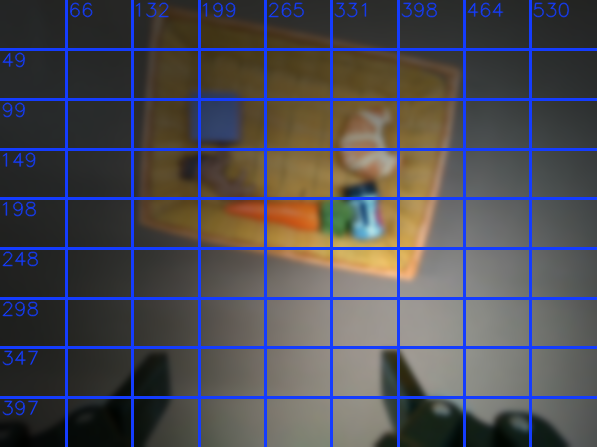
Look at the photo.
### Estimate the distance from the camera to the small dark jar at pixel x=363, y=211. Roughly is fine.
approx. 500 mm

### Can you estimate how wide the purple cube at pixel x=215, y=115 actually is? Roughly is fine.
approx. 65 mm

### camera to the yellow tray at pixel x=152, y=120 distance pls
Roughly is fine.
approx. 464 mm

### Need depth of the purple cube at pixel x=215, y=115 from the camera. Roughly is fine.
approx. 463 mm

